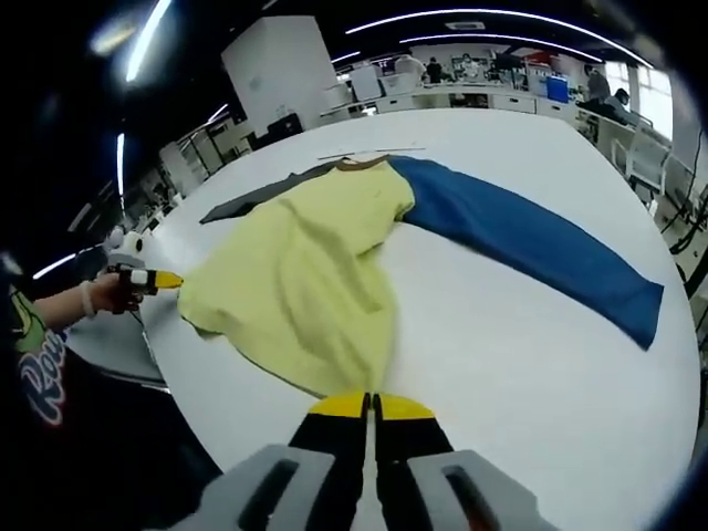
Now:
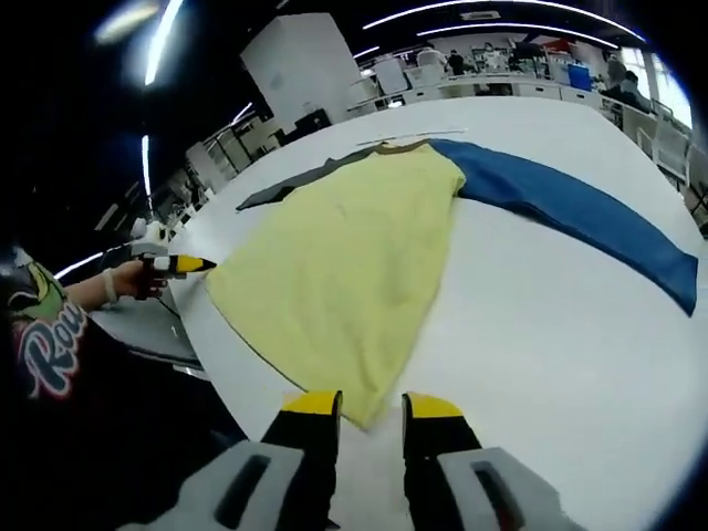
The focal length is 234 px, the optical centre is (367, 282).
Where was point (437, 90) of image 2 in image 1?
[411, 98]
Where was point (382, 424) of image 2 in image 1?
hidden
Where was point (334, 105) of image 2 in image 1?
[308, 110]
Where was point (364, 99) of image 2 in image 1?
[338, 104]
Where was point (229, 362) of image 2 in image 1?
[194, 379]
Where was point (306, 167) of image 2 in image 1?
[270, 180]
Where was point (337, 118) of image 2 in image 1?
[310, 124]
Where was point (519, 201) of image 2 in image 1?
[463, 228]
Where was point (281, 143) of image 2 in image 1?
[252, 147]
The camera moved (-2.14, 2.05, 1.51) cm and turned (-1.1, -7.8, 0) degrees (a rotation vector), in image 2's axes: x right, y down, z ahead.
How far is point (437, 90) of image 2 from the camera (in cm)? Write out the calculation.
Match in image 1: (411, 98)
Lens distortion: too large to triangulate
Estimated depth ≈ 156.7 cm
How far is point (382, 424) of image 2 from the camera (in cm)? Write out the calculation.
Match in image 1: hidden, so can't triangulate
Estimated depth ≈ 11.2 cm
